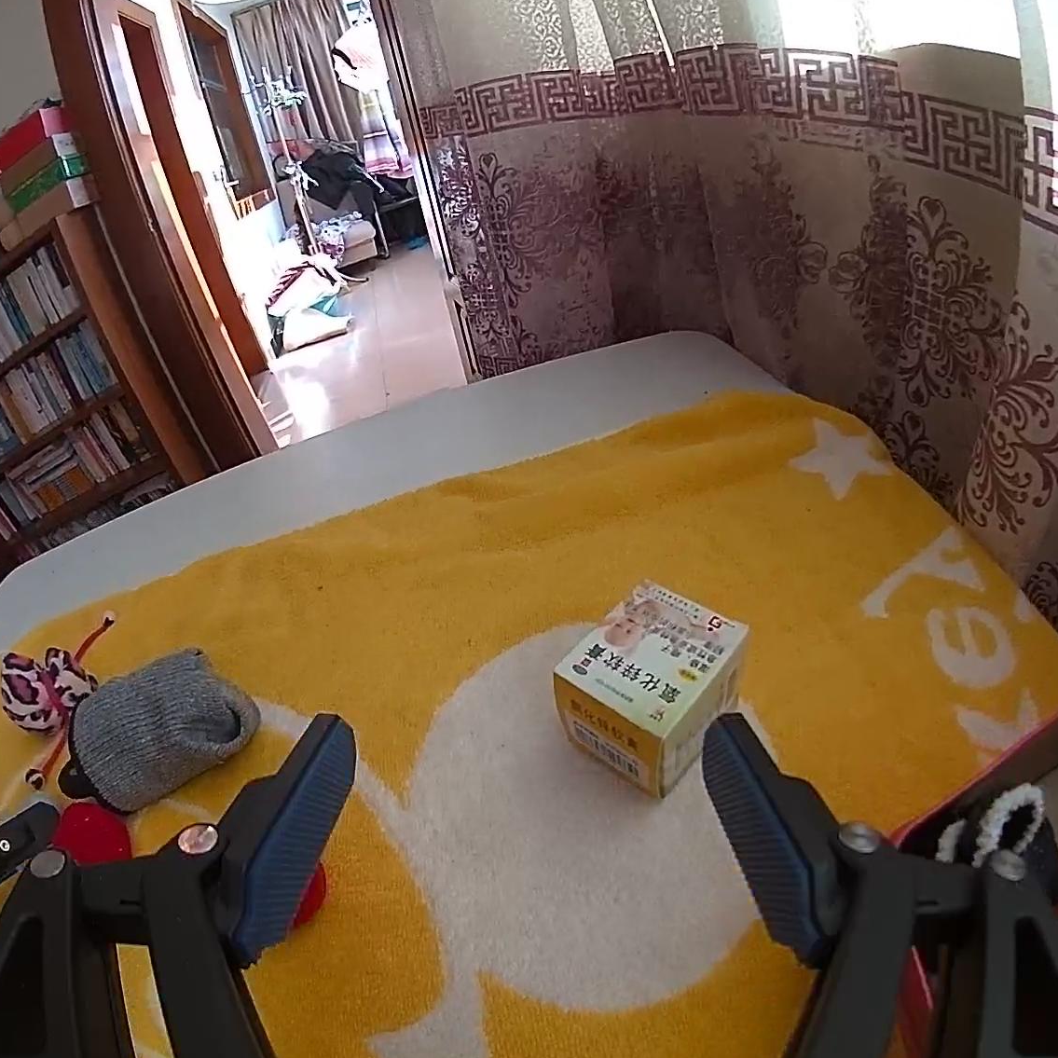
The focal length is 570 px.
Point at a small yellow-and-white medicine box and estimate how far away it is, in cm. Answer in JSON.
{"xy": [650, 677], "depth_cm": 17.1}
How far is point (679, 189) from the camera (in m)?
0.36
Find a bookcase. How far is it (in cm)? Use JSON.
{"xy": [54, 437], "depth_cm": 120.0}
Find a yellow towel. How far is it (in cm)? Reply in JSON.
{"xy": [536, 951], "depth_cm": 15.4}
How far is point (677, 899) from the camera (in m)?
0.16
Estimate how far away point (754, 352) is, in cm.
39.7
